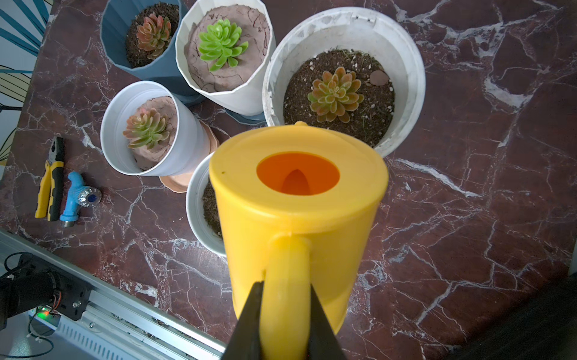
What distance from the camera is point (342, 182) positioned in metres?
0.091

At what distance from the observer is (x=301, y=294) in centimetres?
6.4

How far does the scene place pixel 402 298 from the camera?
319 mm

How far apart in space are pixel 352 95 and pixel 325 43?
0.241 feet

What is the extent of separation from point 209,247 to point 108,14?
36.2 cm

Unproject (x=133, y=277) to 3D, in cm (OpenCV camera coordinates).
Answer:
(-30.5, 19.0, 41.2)

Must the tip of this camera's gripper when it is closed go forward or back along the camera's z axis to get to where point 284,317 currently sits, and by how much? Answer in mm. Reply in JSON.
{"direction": "back", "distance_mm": 35}

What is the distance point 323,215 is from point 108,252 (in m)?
0.537

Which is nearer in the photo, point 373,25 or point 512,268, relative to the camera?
point 373,25

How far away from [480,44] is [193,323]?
66.5cm

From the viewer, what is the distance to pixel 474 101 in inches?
12.48

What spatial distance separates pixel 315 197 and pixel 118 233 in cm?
50.8

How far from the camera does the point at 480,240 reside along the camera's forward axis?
304mm

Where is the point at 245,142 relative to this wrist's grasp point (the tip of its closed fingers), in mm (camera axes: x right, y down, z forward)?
(-23, -69, 22)

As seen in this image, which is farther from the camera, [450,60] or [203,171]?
[450,60]

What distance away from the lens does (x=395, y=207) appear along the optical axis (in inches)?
12.94

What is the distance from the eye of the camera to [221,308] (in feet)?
1.225

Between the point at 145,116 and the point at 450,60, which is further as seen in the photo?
the point at 450,60

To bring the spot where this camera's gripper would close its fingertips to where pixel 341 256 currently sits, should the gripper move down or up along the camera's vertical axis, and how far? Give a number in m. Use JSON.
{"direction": "up", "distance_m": 0.018}

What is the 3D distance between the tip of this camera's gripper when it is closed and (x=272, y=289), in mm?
36

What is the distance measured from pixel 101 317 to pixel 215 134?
0.424 meters

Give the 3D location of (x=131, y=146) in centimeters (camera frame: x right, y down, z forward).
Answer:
(-22.1, -4.2, 29.5)

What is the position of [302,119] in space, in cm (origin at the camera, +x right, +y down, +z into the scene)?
(2.4, -7.0, 26.6)

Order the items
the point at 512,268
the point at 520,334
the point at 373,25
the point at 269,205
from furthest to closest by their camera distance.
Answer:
the point at 512,268, the point at 520,334, the point at 373,25, the point at 269,205

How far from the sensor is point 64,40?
0.488 meters

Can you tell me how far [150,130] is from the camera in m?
0.291

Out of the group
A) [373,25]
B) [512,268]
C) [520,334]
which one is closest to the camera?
[373,25]
